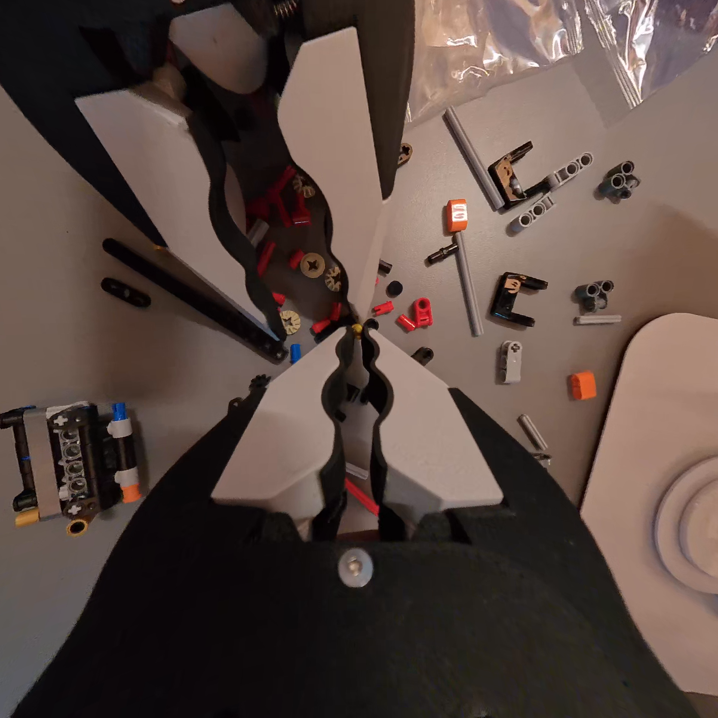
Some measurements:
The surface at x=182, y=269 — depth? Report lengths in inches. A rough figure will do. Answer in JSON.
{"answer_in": 6}
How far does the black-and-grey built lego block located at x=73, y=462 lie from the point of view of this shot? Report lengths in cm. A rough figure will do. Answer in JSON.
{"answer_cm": 14}
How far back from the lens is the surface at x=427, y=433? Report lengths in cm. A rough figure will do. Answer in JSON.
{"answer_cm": 8}
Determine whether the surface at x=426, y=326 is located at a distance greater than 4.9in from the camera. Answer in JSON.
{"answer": true}
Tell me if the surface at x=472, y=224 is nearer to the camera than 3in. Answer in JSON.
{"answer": false}
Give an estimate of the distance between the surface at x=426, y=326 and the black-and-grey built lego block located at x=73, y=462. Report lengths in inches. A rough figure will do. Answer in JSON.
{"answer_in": 7}
